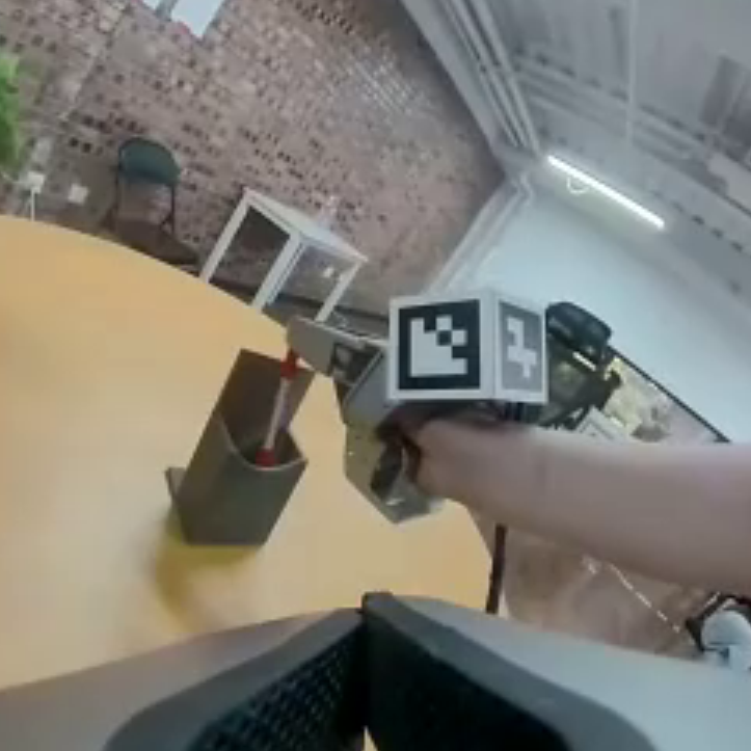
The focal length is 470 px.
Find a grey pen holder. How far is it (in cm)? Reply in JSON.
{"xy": [225, 497], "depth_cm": 37.6}
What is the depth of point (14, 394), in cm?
38.5
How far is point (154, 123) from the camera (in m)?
2.093
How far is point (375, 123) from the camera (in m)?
3.257
